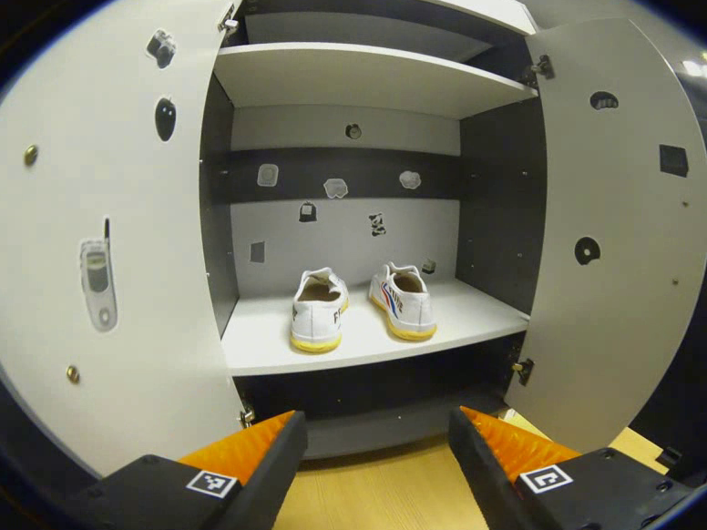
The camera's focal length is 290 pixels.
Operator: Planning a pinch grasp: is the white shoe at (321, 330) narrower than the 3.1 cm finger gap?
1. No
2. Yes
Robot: 1
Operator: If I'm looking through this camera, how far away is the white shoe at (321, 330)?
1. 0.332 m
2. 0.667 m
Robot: 1
